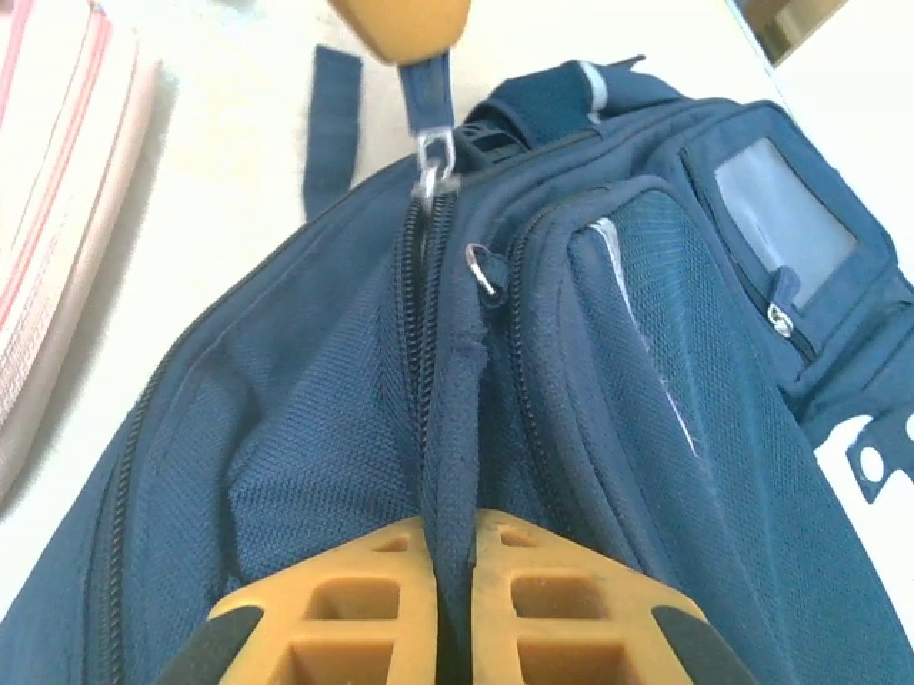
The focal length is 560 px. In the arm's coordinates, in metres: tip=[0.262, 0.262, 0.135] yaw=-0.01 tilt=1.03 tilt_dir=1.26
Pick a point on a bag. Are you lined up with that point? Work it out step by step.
Bag: at (557, 348)
Where the gripper would land if it went straight down: (300, 590)
Gap right in the image ~ 0.014 m
Gap up in the image ~ 0.033 m
Image right, in the arm's axes = (cos(yaw), sin(yaw)) = (cos(-0.01), sin(-0.01)) = (1.000, -0.010)
Image up, in the arm's axes = (-sin(yaw), cos(yaw)) = (0.010, 1.000)
Move = gap right * image right + gap up * image up = 0.014 * (1.000, -0.010) + 0.033 * (0.010, 1.000) = (0.014, 0.033) m
Target = tip + move = (0.262, 0.262) + (0.014, 0.033) = (0.276, 0.295) m
Length of the move = sqrt(0.014**2 + 0.033**2) = 0.036 m
Lined up (within 0.02 m)? 0.036 >= 0.02, so no
